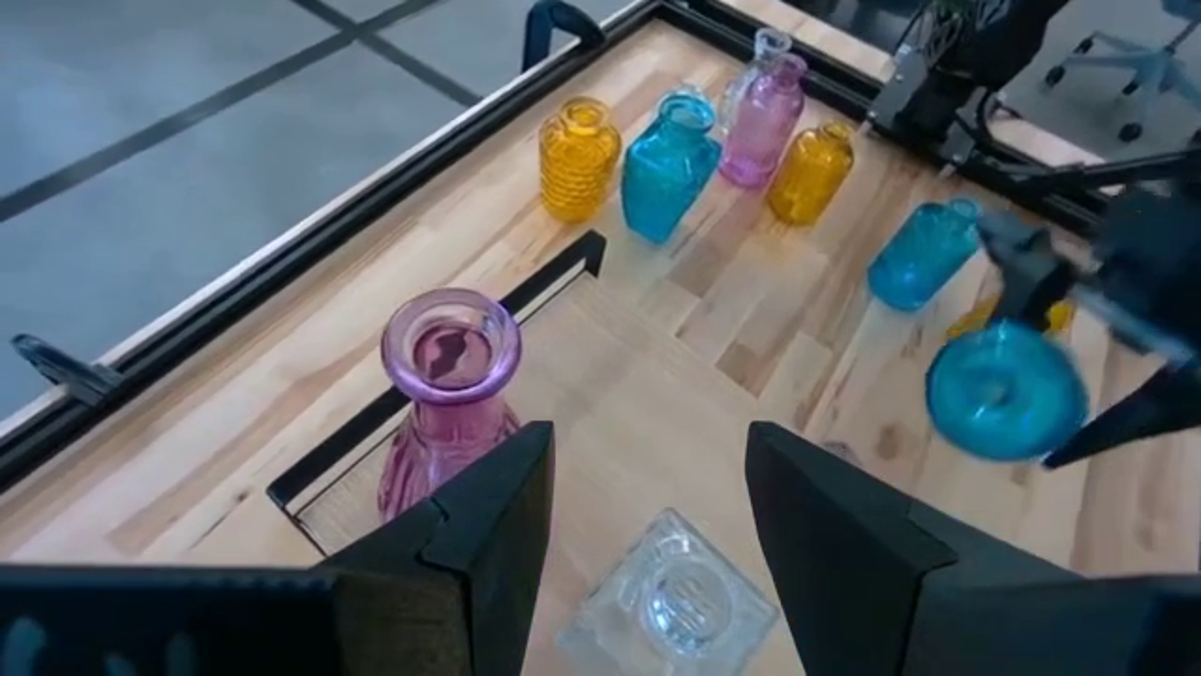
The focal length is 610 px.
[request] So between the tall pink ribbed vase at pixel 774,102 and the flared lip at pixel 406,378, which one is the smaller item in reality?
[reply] The flared lip.
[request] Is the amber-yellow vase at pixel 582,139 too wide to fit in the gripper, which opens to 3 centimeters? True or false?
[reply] True.
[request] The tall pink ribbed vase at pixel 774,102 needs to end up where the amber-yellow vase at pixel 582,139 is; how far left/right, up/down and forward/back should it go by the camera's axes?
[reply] Left 18.2 centimeters; down 5.9 centimeters; back 6.8 centimeters.
